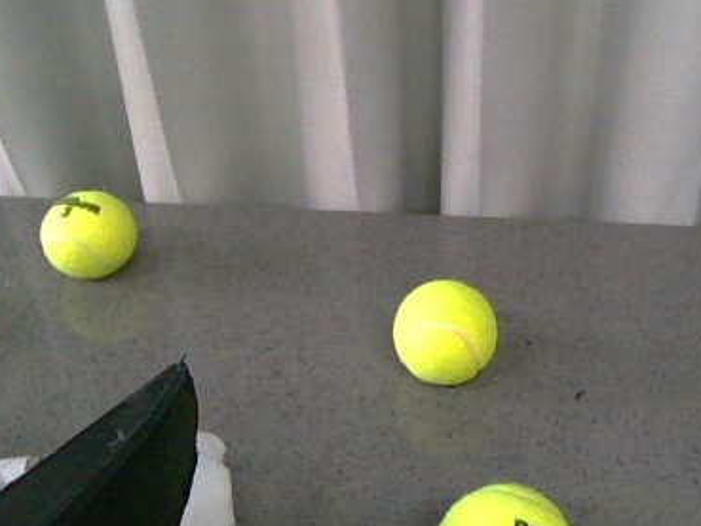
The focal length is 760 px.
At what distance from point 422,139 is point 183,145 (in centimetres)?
21.3

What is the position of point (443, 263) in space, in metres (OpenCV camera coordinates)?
(0.078, 0.000, 0.628)

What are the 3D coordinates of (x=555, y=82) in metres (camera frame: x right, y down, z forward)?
(0.172, -0.152, 0.615)

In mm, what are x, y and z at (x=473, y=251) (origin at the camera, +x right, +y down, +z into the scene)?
(106, -10, 640)

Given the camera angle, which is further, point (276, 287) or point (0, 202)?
point (0, 202)

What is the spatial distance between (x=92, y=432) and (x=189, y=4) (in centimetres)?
58.8

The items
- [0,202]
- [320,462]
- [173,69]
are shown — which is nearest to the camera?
[320,462]

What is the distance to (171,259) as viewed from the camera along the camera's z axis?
2.148 ft

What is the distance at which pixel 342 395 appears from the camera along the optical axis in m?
0.497

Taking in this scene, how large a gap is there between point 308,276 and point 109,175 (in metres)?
0.258

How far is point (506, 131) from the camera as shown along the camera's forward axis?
633 mm

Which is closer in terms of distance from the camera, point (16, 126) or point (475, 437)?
point (475, 437)

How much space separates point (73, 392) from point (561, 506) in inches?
12.49

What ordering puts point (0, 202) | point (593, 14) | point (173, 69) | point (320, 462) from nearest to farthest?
point (320, 462) < point (593, 14) < point (173, 69) < point (0, 202)

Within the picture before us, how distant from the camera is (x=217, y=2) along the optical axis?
0.624 metres

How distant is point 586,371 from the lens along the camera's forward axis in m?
0.503

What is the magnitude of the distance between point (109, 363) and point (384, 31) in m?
0.324

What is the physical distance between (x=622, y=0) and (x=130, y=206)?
1.564ft

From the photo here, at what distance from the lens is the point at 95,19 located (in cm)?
64.8

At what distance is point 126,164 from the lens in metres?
0.737

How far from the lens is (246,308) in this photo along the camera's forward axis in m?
0.587

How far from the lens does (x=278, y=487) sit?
1.440ft

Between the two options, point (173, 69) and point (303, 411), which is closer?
point (303, 411)
